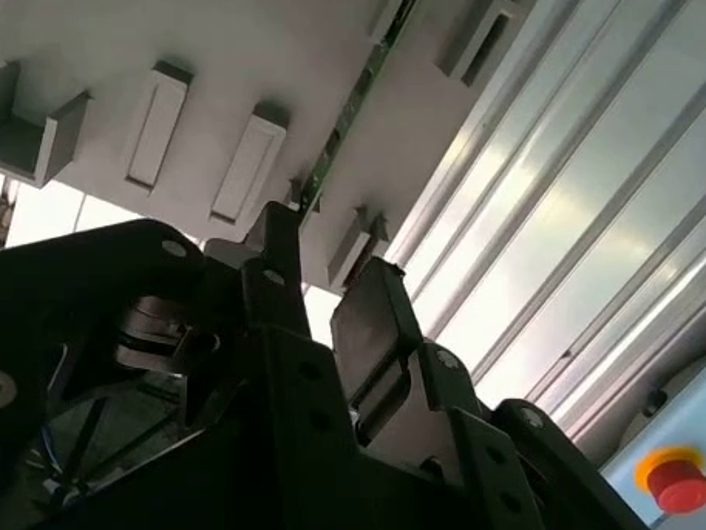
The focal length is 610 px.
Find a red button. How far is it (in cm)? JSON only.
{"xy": [678, 485], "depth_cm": 32.1}
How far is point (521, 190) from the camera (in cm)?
30.3
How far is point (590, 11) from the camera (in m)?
0.260
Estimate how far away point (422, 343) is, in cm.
13.0
